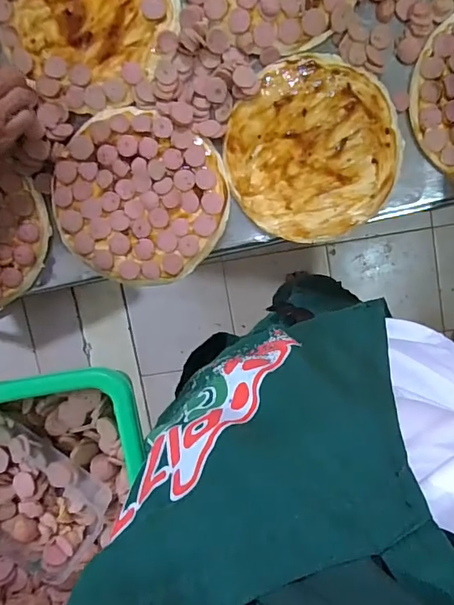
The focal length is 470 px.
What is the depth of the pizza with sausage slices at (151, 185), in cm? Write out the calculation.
Edge pixels: (50, 196), (229, 196)
Real size ≈ 20.5 cm
Size in the image = 229 − 50 = 179 px
Distance from the camera = focal length × real size / size in the image = 470 × 20.5 / 179 = 53.8 cm
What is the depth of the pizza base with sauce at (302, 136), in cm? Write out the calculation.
Edge pixels: (314, 52), (314, 243)
Real size ≈ 21.6 cm
Size in the image = 243 − 52 = 191 px
Distance from the camera = focal length × real size / size in the image = 470 × 21.6 / 191 = 53.2 cm
